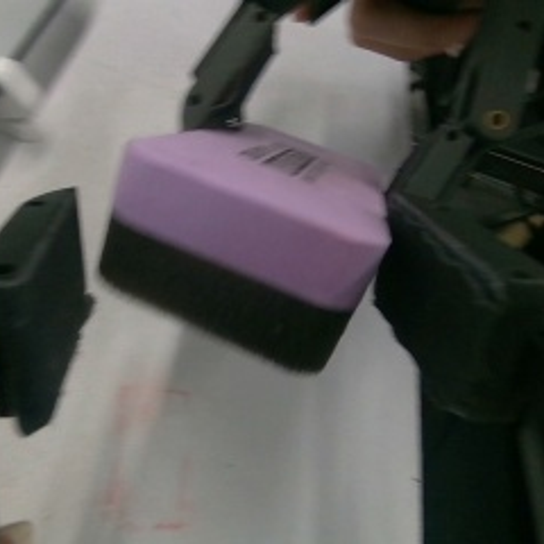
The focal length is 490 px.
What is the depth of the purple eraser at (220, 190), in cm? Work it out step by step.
True size ≈ 5.1 cm
Edges: (125, 155), (384, 251)
Apparent size = √((384 − 125)² + (251 − 155)²) = 276 px
Distance from the camera = focal length × true size / apparent size = 490 × 5.1 / 276 = 9.1 cm
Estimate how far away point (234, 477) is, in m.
0.17
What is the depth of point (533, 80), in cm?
12.8
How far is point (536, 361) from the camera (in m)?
0.07
